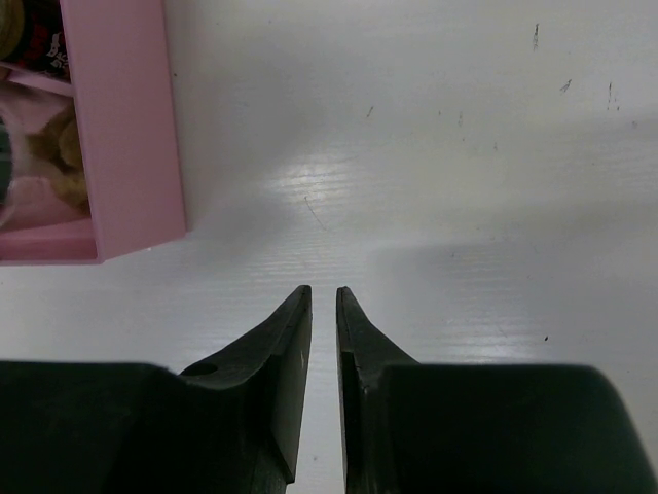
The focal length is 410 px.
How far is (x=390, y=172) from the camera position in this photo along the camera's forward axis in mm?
216

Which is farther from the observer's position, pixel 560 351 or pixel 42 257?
pixel 560 351

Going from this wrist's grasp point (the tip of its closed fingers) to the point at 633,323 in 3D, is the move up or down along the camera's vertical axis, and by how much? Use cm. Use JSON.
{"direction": "down", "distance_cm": 2.2}

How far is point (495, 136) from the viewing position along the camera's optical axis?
0.20m

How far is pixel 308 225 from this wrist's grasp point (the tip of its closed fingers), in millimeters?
85

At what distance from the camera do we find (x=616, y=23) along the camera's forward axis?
0.19 m

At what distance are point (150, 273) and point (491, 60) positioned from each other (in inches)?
8.97

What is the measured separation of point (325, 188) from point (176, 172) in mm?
86

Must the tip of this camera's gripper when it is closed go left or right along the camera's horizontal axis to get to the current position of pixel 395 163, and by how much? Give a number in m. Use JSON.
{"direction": "right", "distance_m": 0.036}

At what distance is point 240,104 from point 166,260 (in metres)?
0.10

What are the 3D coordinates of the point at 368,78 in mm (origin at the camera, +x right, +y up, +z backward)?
(16, 86, -210)

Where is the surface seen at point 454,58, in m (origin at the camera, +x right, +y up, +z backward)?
(0.059, 0.093, -0.202)

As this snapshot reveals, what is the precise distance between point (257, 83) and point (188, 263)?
0.370 ft

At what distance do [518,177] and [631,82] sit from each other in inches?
2.59

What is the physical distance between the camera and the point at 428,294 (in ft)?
0.73

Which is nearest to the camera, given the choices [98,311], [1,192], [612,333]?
[1,192]

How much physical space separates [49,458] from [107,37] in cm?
20.0

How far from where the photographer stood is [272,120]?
0.22 metres

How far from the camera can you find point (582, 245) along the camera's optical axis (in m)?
0.20

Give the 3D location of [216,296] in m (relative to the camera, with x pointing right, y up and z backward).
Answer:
(-0.074, -0.032, -0.245)

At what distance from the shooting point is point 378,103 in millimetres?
211

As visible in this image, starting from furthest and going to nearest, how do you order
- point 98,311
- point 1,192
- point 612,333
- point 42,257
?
point 98,311
point 612,333
point 42,257
point 1,192

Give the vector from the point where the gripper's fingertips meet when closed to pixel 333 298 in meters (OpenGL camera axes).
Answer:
(0.003, -0.012, -0.083)

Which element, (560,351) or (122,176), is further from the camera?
(560,351)

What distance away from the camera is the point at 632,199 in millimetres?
198

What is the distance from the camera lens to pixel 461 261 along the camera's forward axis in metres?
0.22
